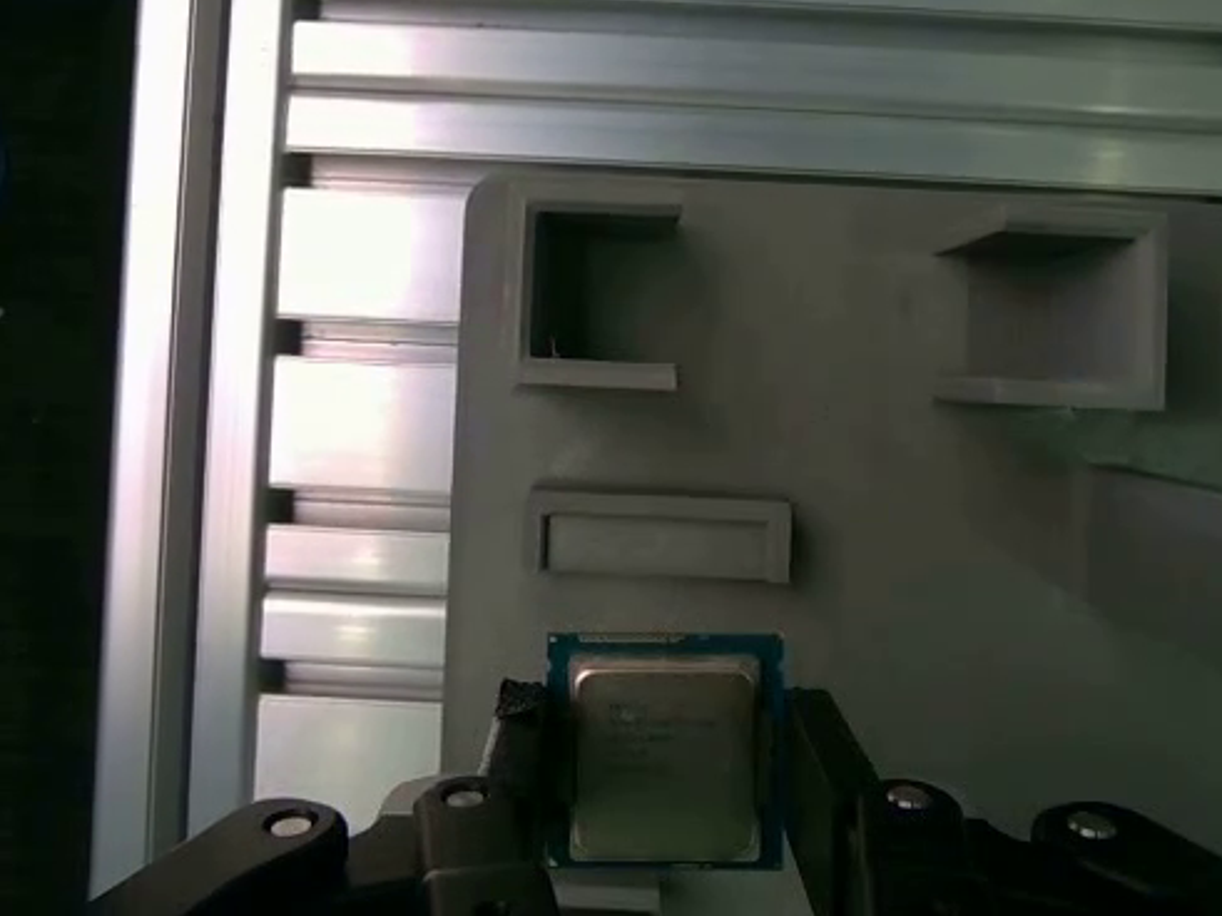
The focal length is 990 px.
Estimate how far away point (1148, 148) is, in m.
0.234
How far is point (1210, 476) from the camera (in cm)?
22.6
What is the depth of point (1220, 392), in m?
0.226
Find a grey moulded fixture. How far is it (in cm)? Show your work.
Pixel: (1061, 287)
Opposite edges: (1049, 405), (1053, 204)
Size in pixels = √((1053 − 1049)² + (405 − 204)²) = 201 px
Actual size ≈ 4.0 cm
Depth = focal length × actual size / size in pixels = 990 × 4.0 / 201 = 19.7 cm
